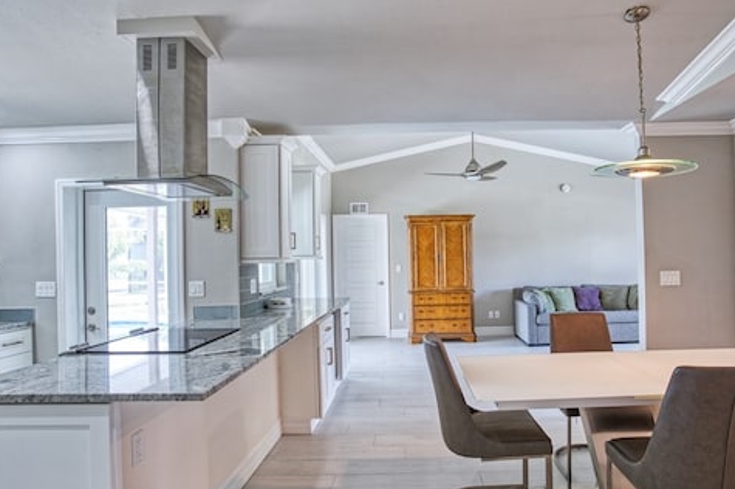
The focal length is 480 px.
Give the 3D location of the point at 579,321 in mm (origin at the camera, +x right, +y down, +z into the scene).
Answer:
(1396, 503, 3064)

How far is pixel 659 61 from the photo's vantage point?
2620 millimetres

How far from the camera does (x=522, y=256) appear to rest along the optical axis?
25.5 feet

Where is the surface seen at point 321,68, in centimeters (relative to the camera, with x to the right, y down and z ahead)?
(-26, -101, 284)

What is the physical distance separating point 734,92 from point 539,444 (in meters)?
2.53

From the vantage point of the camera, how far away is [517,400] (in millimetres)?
1929

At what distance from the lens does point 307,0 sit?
2.10m

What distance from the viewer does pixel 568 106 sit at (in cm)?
345

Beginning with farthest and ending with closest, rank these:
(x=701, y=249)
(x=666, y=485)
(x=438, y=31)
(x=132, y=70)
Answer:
1. (x=701, y=249)
2. (x=132, y=70)
3. (x=438, y=31)
4. (x=666, y=485)

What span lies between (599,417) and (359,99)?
99.1 inches

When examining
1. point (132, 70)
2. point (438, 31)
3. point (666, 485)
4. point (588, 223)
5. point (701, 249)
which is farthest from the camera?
point (588, 223)

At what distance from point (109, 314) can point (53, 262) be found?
22.2 inches

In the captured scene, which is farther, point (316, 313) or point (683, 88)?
point (316, 313)

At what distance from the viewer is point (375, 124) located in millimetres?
4063

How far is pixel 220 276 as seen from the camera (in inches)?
147

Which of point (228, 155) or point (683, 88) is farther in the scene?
point (228, 155)

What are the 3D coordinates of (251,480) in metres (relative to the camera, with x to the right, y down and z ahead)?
(-0.69, 1.43, 2.99)

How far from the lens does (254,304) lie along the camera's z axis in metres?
4.04

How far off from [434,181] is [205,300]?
5.02m

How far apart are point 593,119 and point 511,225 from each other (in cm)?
411

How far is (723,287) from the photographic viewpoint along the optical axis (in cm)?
367

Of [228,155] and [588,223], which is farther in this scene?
[588,223]

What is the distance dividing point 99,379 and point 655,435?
2094mm
